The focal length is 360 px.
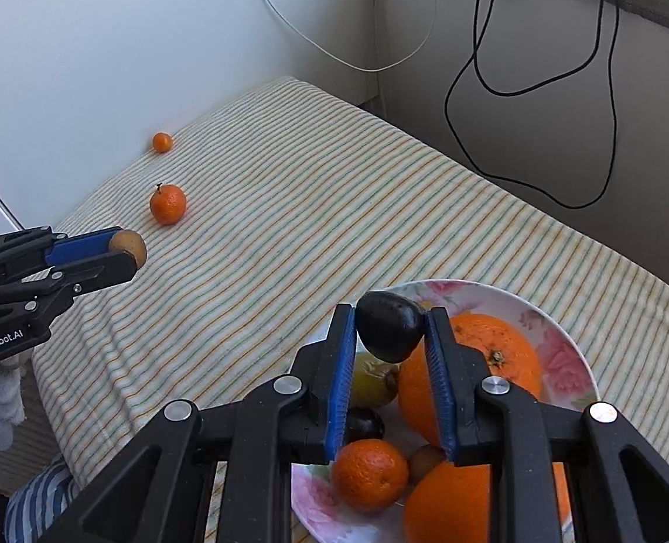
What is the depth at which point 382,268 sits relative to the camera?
0.263 meters

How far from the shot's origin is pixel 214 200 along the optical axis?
0.332 metres

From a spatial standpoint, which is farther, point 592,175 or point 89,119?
point 592,175

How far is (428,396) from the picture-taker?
156mm

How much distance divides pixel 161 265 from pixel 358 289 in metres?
0.176

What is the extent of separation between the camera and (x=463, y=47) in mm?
394

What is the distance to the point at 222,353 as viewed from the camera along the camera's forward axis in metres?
0.242

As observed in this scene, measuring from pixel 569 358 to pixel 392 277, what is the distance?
13.4cm

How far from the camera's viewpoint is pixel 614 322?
0.202m

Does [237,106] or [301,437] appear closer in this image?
[301,437]

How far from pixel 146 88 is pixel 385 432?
1.426ft

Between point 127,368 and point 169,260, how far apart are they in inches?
4.08

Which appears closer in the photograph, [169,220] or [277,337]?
[277,337]

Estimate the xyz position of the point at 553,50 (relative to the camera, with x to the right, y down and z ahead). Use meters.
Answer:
(0.245, -0.249, 0.296)

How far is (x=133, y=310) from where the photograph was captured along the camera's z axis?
0.897 feet

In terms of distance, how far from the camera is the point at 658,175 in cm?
28.7

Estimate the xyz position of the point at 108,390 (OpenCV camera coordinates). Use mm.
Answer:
(-181, 98, 233)

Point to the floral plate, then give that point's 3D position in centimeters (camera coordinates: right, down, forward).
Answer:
(566, 354), at (13.1, 5.3, 17.4)

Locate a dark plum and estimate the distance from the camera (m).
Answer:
[388, 325], 0.117 m
